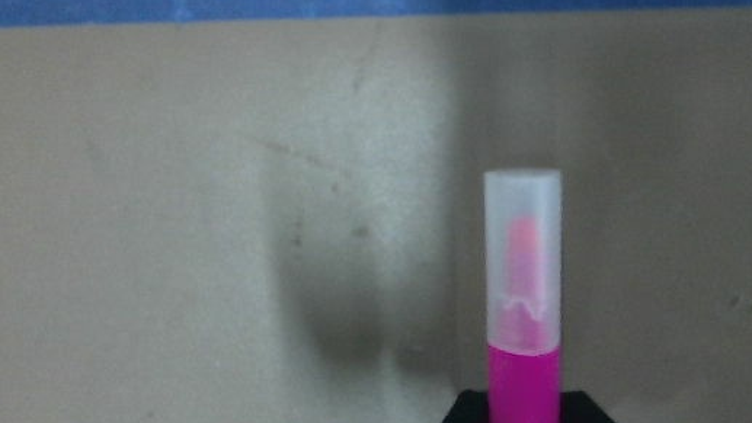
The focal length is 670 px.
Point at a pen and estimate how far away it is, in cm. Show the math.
Position in the image: (524, 359)
Edge pixels: (488, 351), (560, 351)
Apparent size = 560 - 488 = 72 px
True size ≈ 1.5 cm
Depth = focal length * true size / apparent size = 670 * 1.5 / 72 = 14.0 cm
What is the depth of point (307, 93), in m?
0.15
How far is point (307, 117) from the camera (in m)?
0.16
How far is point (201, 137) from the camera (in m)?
0.16
